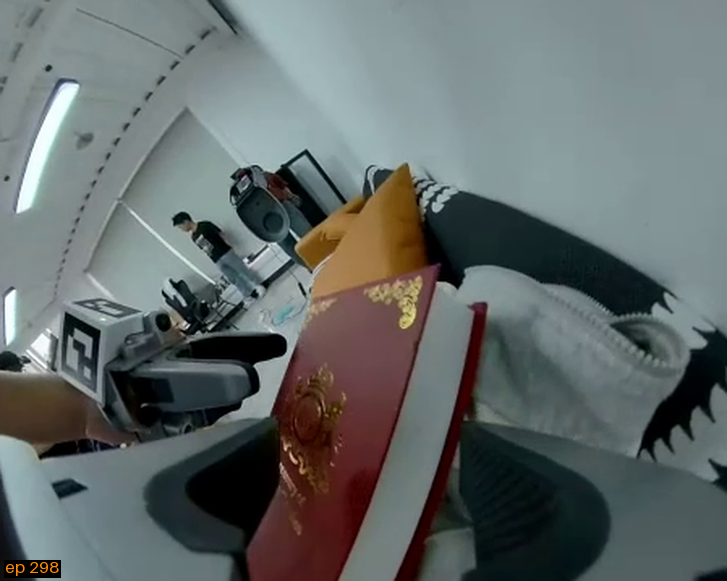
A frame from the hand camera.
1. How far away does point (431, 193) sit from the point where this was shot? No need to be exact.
45 centimetres.
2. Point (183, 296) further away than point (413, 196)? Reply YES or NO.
YES.
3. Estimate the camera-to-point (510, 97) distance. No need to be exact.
18 centimetres.
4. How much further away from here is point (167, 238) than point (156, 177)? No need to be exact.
45 centimetres.
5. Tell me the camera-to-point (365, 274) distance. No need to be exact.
45 centimetres.
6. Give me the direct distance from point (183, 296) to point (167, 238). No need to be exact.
86 centimetres.
